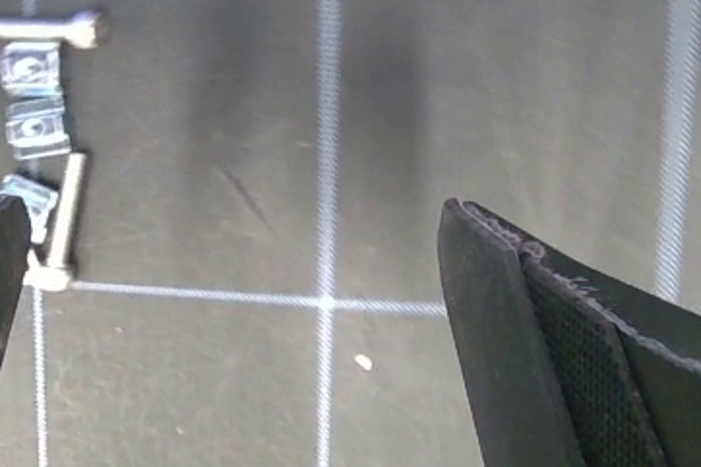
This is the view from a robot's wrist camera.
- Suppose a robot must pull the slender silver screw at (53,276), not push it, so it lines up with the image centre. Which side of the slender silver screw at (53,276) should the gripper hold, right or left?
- Right.
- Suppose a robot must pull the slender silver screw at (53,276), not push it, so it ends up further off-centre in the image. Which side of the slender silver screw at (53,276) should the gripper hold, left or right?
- Left.
